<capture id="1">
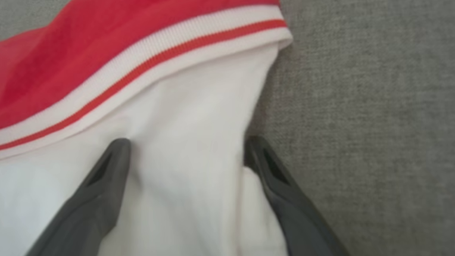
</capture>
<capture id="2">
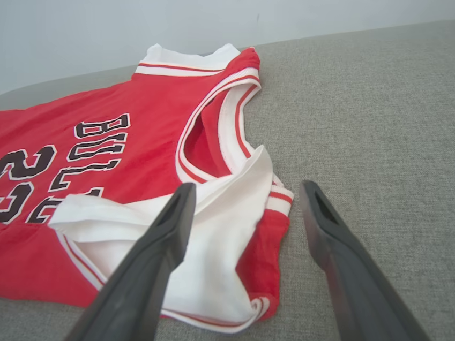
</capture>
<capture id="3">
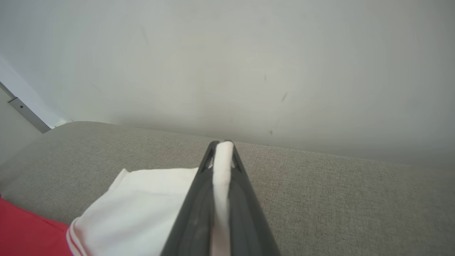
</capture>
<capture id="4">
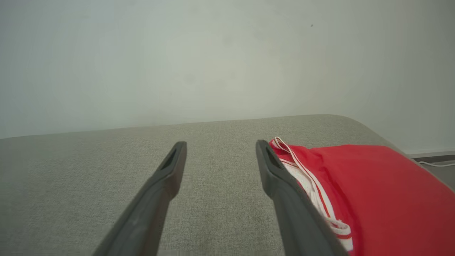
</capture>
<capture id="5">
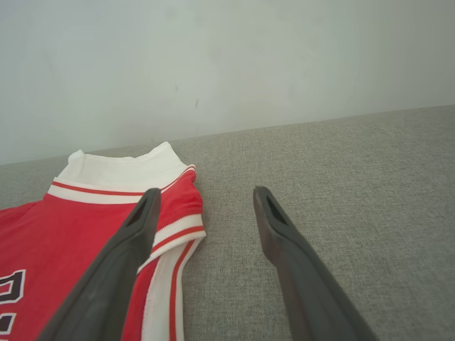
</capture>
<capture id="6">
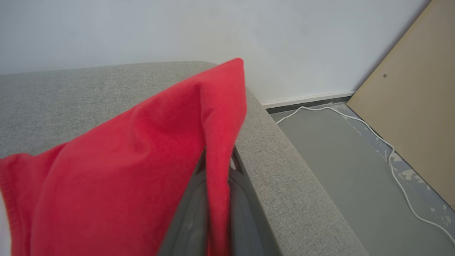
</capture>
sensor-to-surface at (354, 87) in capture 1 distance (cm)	9.3
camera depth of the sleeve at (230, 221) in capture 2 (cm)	14.1
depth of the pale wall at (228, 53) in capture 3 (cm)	26.9
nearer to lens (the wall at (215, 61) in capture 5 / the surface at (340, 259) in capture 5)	surface at (340, 259) in capture 5
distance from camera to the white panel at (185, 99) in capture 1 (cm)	9.8
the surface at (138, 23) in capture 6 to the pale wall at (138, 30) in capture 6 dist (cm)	1.2
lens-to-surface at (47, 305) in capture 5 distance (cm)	13.4
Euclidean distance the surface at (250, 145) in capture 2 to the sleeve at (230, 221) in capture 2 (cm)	7.3
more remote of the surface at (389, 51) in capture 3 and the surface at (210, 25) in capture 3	surface at (210, 25) in capture 3
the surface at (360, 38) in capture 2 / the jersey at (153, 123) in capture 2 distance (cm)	25.6
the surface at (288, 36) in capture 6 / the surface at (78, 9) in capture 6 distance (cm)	46.4
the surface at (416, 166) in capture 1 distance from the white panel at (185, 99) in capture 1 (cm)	6.8
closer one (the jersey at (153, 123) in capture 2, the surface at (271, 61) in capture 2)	jersey at (153, 123) in capture 2
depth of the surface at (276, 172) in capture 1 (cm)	8.4
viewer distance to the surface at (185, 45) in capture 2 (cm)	55.9
